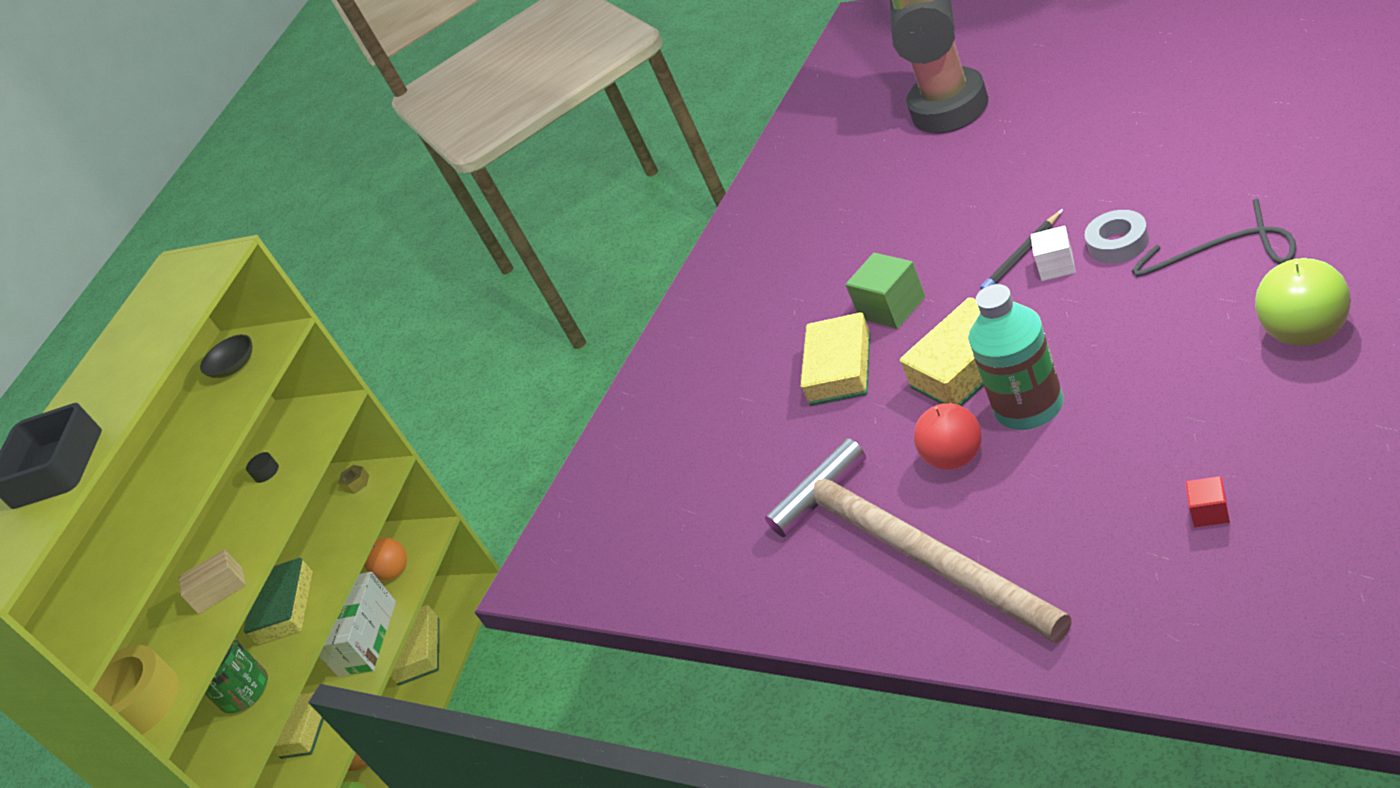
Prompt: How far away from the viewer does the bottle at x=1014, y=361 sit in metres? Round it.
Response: 1.3 m or so.

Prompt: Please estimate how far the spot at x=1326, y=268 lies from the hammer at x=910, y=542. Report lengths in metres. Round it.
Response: The distance is about 0.4 m.

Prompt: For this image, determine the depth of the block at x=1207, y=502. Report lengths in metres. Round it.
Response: Roughly 1.2 m.

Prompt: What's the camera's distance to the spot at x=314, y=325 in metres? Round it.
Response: Maybe 2.1 m.

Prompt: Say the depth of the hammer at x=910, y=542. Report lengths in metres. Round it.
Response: Maybe 1.3 m.

